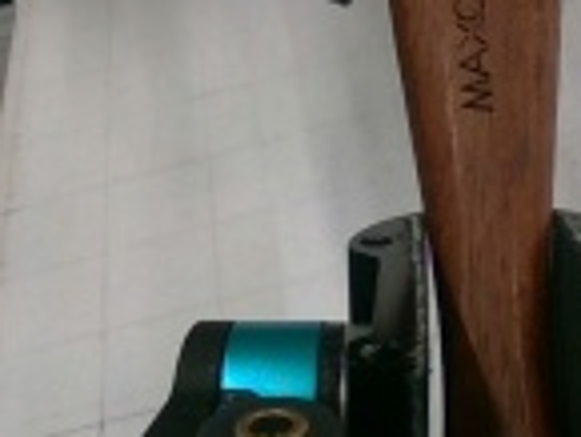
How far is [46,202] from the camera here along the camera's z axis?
0.667ft

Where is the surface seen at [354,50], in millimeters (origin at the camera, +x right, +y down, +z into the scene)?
(16, -40, 209)

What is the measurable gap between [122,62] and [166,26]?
0.051 feet

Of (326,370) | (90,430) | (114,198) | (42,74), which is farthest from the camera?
(42,74)

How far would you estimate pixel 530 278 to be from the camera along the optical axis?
92 mm

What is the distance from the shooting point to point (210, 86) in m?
0.214

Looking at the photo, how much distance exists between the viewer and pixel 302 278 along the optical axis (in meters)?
0.170

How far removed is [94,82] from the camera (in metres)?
0.227

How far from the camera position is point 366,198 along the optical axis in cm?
17.9

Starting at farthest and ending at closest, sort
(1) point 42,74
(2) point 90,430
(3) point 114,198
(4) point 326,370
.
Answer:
(1) point 42,74 → (3) point 114,198 → (2) point 90,430 → (4) point 326,370

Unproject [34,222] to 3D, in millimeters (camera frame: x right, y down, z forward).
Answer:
(-56, 1, 201)

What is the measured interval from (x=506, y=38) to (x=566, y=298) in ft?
0.095

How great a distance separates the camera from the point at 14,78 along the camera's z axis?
23.7cm

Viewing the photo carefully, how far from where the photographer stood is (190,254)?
182mm

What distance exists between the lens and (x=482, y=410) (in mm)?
89

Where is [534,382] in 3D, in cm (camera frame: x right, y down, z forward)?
(2.6, 1.7, 8.9)

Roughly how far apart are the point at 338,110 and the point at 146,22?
0.068m

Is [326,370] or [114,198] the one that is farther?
[114,198]

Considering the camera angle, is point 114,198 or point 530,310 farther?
point 114,198

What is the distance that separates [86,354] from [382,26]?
0.337ft

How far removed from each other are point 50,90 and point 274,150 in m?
0.069

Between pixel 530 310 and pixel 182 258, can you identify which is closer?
pixel 530 310

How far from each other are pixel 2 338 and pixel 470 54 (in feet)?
0.408
